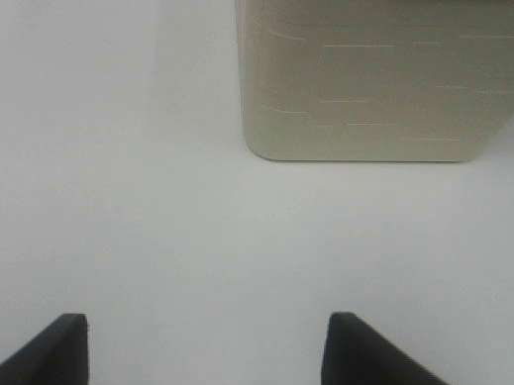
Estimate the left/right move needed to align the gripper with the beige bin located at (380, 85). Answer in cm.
12.4 centimeters right
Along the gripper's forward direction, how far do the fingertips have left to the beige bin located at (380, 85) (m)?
0.246 meters
